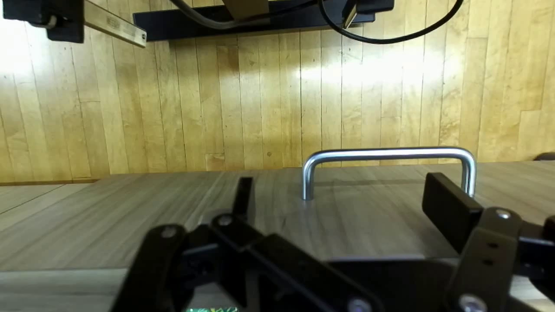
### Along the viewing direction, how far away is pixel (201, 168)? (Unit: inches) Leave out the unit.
37.0

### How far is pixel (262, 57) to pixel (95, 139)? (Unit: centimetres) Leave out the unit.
53.5

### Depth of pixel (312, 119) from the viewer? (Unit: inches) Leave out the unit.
36.3

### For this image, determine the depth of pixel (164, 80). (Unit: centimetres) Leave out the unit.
88.9

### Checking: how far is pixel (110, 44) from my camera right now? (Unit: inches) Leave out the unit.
34.3

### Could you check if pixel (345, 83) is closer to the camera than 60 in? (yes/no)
Yes.

